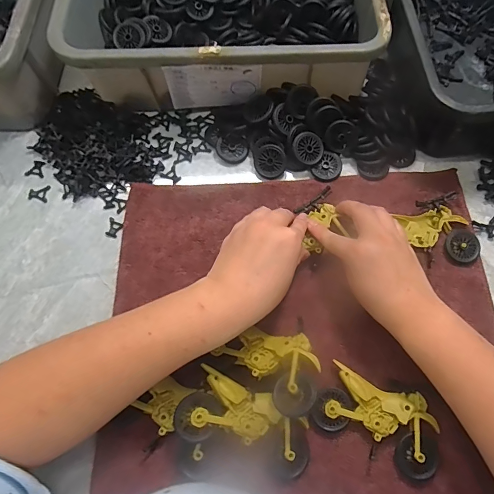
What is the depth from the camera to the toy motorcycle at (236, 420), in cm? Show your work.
Opposite edges: (173, 423), (308, 423)
Real span parallel to the image plane ≈ 11.7 cm
Apparent span = 308 - 173 = 135 px
Focal length ≈ 380 px
Distance = focal length × real span / apparent span = 380 × 11.7 / 135 = 32.9 cm
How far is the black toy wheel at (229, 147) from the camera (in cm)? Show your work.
Opposite edges: (214, 148), (249, 148)
Real span parallel to the image plane ≈ 4.2 cm
Apparent span = 249 - 214 = 35 px
Distance = focal length × real span / apparent span = 380 × 4.2 / 35 = 45.6 cm
